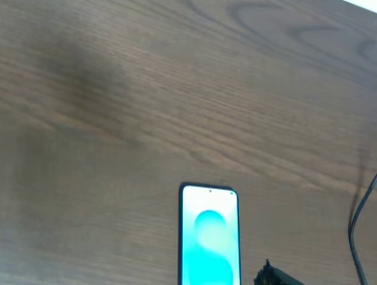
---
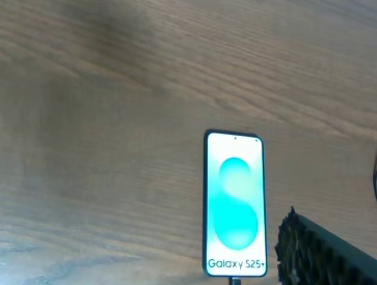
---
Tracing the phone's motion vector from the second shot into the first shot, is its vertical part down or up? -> down
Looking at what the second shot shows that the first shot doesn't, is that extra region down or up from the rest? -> down
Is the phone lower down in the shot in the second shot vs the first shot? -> no
